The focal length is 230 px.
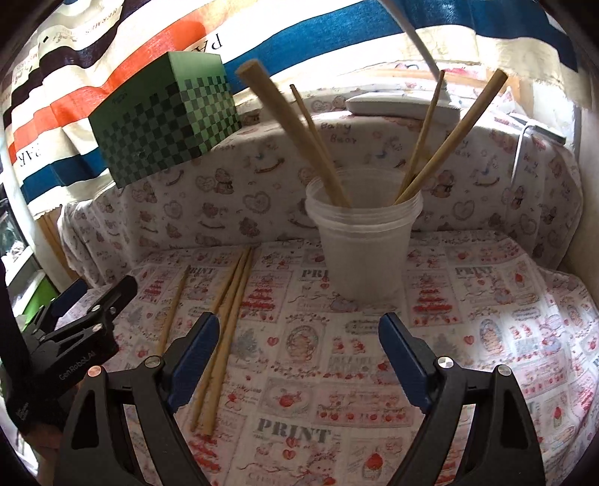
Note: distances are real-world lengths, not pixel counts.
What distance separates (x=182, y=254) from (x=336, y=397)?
0.308m

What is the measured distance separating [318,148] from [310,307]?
16.0 cm

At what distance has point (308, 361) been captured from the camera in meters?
0.175

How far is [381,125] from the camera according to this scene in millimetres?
196

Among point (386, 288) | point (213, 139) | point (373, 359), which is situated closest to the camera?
point (373, 359)

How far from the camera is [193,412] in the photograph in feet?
0.473

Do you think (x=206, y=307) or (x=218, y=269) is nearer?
(x=206, y=307)

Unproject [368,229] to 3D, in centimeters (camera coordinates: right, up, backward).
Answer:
(4.6, 1.5, -15.0)

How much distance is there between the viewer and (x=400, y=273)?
0.204 meters

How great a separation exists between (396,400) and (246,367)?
12.6 centimetres

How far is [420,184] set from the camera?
137 mm

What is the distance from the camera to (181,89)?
6.65 inches

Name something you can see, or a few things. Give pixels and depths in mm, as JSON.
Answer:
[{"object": "cup", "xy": [365, 243], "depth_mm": 162}, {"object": "bench", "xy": [468, 318], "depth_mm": 165}]

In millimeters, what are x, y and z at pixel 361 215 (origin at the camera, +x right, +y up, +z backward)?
(41, 24, -147)

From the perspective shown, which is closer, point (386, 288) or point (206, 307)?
point (386, 288)

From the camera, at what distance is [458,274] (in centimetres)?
20.8

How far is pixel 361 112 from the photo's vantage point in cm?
21.3

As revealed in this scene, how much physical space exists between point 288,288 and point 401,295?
11.8 cm
